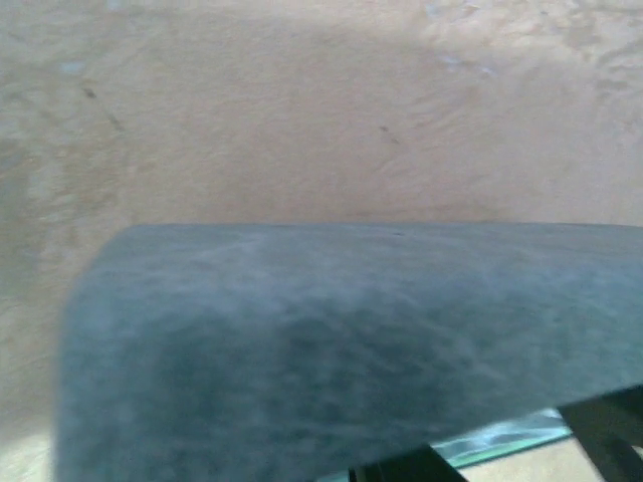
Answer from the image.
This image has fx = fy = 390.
Operator: Tell me: the surface at 399,25 or the surface at 110,194, which is nearer the camera?
Robot: the surface at 110,194
Operator: Let me know the depth of the surface at 17,68.
Robot: around 9 cm
Operator: The surface at 354,175 closer than 9 cm to the lens? (Y/N)
Robot: N
Operator: Of the two, the surface at 622,169 and the surface at 347,87, which is closest to the camera?
Robot: the surface at 347,87
Operator: Along the viewing direction, how far away is the surface at 613,46?
Robot: around 17 cm
Operator: What's the distance between the surface at 399,25 and the surface at 354,175?
Robot: around 5 cm
